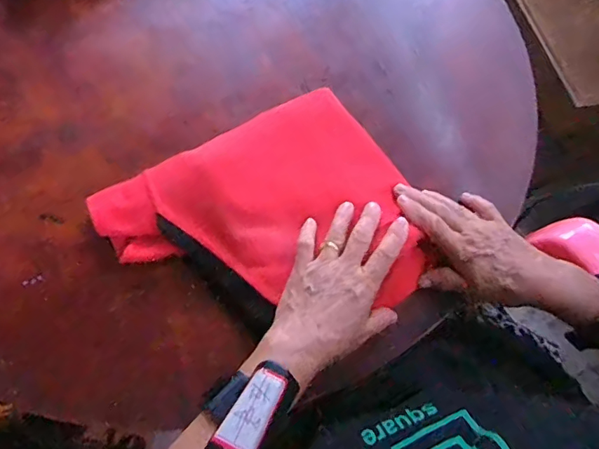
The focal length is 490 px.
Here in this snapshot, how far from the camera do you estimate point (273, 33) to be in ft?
2.00

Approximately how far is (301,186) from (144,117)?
0.21m

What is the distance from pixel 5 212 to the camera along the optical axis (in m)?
0.50

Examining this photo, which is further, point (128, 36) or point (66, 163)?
point (128, 36)

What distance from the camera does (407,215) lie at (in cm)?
47.0

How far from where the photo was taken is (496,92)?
0.59 meters

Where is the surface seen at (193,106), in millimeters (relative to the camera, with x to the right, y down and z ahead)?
(-121, -135, 563)

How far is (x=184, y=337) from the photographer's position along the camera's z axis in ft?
1.50

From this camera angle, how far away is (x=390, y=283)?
0.47m

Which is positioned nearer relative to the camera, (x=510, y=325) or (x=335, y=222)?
(x=335, y=222)

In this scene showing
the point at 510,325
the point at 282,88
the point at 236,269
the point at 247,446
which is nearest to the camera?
the point at 247,446

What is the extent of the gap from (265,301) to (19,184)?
11.39 inches

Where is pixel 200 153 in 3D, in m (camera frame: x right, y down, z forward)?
(-0.099, -0.070, 0.491)

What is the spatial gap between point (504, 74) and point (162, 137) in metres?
0.41

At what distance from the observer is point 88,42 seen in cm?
58.1

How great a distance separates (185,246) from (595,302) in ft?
1.19

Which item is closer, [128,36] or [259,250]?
[259,250]

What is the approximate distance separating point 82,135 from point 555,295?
50.3cm

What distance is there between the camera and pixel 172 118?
558mm

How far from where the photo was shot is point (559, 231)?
0.50 meters

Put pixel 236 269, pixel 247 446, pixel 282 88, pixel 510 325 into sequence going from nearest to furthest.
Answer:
pixel 247 446
pixel 236 269
pixel 510 325
pixel 282 88

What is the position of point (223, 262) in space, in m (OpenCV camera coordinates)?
(-0.072, 0.036, 0.465)

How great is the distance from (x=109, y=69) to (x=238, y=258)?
290 mm
